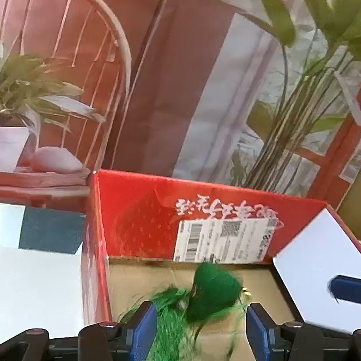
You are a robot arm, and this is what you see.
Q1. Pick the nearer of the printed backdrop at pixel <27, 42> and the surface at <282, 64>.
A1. The printed backdrop at pixel <27, 42>.

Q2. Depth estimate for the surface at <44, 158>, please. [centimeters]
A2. 51.4 centimeters.

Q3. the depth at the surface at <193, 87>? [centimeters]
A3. 49.8 centimeters.

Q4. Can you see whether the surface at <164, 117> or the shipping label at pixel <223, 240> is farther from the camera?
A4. The surface at <164, 117>.

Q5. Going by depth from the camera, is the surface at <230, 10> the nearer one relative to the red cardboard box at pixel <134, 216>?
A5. No.

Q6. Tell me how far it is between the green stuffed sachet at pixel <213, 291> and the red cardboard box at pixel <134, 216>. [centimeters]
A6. 11.1 centimeters.

